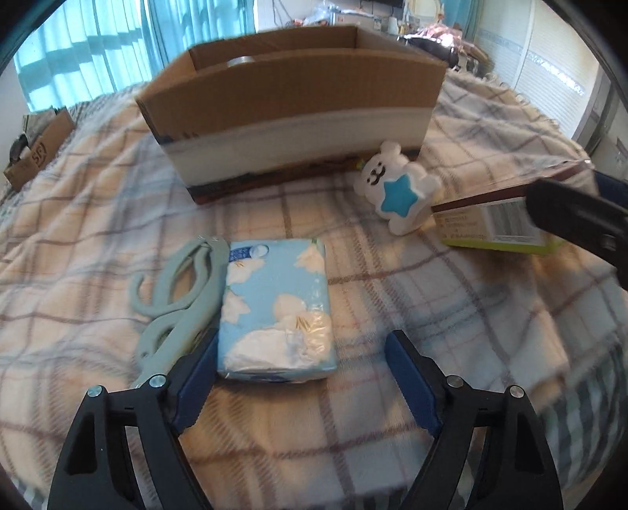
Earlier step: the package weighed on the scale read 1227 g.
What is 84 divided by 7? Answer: 12
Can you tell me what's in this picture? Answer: A bed with a plaid cover holds a cardboard box, a blue floral tissue pack, a grayish-green item with loops, a small white toy-like figure with a blue star, and a smaller carton, with your gripper's fingers in the foreground.
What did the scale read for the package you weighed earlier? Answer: 1227 g
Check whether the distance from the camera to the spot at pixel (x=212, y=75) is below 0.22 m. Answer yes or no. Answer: yes
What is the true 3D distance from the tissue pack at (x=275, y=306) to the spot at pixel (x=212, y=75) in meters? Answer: Straight line: 0.132 m.
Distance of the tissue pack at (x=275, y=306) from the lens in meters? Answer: Depth: 0.101 m.
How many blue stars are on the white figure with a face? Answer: There is one blue star on it.
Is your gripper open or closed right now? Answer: It's open
